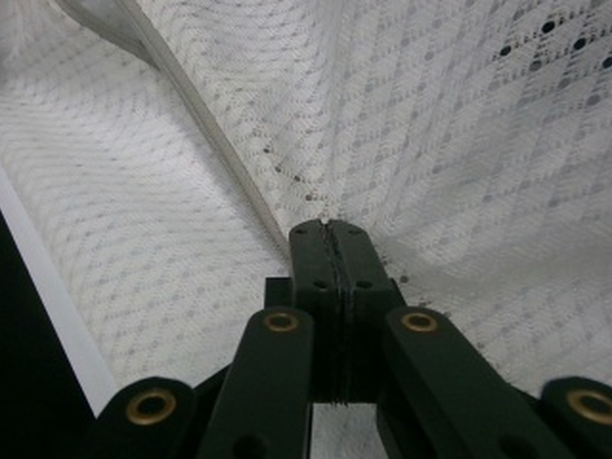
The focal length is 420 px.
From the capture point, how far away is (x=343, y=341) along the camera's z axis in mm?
82

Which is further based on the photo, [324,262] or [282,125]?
[282,125]

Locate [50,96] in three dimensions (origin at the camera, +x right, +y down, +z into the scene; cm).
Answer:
(-11.7, -6.1, 18.4)

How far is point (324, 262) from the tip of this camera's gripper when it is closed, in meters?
0.023

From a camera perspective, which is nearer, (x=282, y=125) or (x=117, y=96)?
(x=282, y=125)

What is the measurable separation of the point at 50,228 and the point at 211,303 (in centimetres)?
7.7

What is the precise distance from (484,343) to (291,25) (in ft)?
0.434

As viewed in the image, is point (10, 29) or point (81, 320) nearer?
point (81, 320)

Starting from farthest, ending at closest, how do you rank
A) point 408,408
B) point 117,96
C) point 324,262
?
point 117,96 > point 324,262 > point 408,408

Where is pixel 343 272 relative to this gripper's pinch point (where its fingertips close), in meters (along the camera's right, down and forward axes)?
(0.004, 0.003, -0.025)

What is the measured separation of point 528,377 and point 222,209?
4.40 inches

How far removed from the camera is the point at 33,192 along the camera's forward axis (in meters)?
0.156

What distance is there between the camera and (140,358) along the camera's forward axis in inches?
4.48

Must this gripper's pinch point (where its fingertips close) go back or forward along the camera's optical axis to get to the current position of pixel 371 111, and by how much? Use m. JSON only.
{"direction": "forward", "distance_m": 0.030}

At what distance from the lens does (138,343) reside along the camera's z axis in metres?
0.126

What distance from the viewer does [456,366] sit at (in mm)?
60

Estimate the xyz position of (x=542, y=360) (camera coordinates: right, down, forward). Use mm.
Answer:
(56, 31, 100)

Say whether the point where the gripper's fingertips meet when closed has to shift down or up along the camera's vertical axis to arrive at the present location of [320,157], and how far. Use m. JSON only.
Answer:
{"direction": "up", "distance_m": 0.031}

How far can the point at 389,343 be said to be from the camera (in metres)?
0.069

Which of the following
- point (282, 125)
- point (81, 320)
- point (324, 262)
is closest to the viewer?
point (324, 262)

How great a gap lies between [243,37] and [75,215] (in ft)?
0.310

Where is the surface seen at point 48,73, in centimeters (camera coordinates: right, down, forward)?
(-11.7, -7.1, 18.3)

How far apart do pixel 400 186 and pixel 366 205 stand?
1.4cm

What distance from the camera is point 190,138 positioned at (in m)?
0.165

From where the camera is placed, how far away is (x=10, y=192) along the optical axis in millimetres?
163

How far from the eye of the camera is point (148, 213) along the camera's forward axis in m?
0.152

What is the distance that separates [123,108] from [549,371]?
0.583 ft
